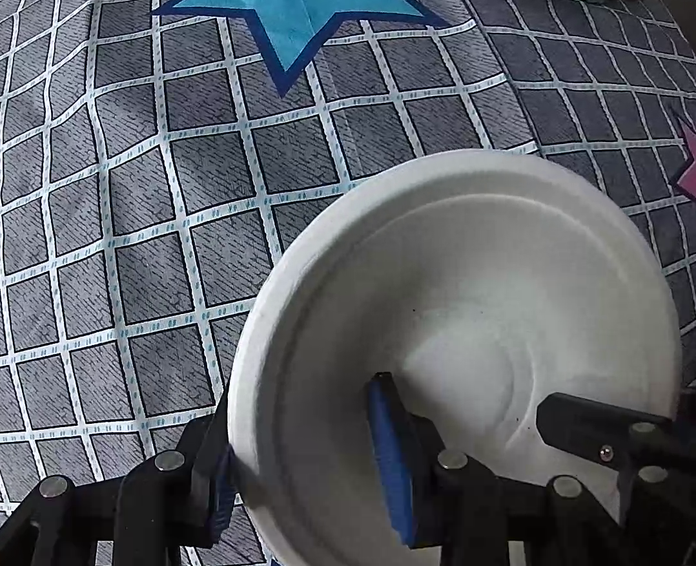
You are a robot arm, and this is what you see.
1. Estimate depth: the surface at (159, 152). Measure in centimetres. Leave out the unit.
19.0
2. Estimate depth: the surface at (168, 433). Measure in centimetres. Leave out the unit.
17.6
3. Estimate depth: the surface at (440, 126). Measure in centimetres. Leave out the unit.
20.8
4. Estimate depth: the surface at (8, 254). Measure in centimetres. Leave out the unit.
17.7
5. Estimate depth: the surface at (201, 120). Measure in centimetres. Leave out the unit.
19.5
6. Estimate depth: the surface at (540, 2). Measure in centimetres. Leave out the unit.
22.5
